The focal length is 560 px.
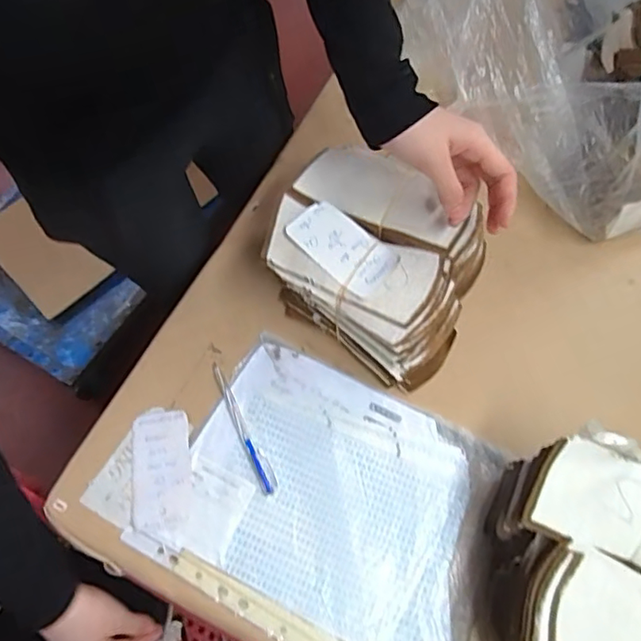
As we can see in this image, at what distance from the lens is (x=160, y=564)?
46.8 cm

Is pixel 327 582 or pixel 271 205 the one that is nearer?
pixel 327 582

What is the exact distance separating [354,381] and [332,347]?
0.137ft

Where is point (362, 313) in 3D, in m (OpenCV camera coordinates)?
(0.036, -0.006, 0.473)

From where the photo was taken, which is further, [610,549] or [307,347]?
[307,347]

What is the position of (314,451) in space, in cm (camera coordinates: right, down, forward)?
(-0.5, 11.8, 50.9)

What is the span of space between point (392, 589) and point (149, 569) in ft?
0.660

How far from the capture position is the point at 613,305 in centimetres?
57.4

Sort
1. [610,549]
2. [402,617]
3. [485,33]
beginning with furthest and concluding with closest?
[485,33]
[402,617]
[610,549]

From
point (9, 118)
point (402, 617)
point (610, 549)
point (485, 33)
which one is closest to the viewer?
point (610, 549)

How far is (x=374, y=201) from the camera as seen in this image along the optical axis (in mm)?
518

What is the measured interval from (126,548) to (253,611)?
119 millimetres

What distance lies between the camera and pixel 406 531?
475 mm

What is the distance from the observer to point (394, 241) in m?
0.499

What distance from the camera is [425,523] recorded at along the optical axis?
18.80 inches

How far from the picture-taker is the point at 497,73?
571mm

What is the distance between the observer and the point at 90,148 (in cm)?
53.6

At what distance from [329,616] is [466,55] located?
542 millimetres

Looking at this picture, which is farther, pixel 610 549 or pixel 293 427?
pixel 293 427

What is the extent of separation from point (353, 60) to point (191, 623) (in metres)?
0.620

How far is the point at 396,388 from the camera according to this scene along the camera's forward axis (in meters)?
0.535

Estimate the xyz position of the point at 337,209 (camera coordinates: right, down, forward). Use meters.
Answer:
(0.015, -0.100, 0.506)
